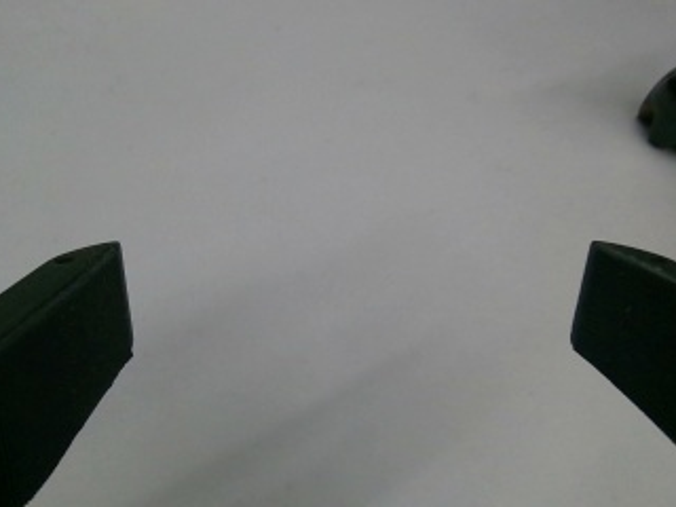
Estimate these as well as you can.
Operator: From this vantage point, how far off is the point at (113, 214)?
Robot: about 20.7 centimetres
Operator: How far into the scene is the point at (260, 36), counting from the camera?
Robot: about 29.9 centimetres
Operator: Quick one: depth of the point at (438, 155)?
Robot: about 26.9 centimetres
